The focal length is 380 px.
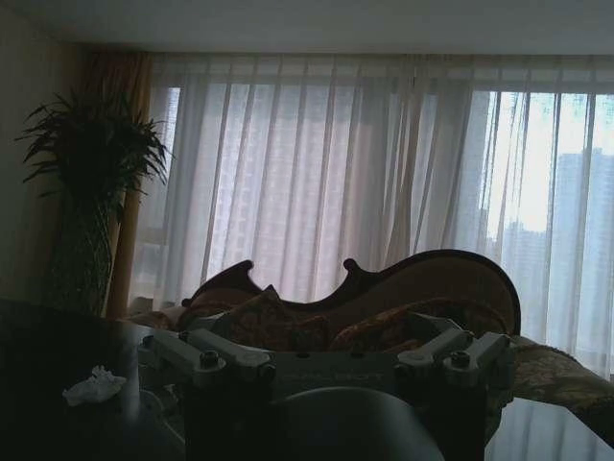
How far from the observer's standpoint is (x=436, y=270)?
177.4 centimetres

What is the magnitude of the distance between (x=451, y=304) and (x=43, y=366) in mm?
1417

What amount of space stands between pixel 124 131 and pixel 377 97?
62.94 inches

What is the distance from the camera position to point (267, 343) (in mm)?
1544

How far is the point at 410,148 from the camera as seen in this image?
2446mm

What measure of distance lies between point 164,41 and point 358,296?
83.72 inches

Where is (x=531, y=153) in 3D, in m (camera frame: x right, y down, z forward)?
(1.424, -0.496, 2.316)

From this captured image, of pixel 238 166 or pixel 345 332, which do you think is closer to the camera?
pixel 345 332

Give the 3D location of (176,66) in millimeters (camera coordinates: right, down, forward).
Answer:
(-971, -1274, 2860)

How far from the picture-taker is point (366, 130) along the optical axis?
2.524 m

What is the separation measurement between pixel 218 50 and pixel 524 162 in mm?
2147

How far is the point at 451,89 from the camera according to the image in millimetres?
2449

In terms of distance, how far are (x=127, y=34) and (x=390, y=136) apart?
6.165 ft

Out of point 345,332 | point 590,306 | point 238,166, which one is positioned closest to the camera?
point 345,332

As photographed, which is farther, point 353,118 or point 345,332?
point 353,118

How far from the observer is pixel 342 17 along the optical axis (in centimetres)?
201.1

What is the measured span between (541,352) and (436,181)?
133.4cm

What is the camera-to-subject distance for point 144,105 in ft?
9.126

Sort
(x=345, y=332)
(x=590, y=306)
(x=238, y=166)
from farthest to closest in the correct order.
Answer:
(x=238, y=166)
(x=590, y=306)
(x=345, y=332)

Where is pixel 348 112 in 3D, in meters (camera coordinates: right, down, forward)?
(0.313, -0.818, 2.555)

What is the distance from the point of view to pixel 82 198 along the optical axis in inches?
81.74

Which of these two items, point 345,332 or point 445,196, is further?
point 445,196

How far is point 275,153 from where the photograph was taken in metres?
2.644
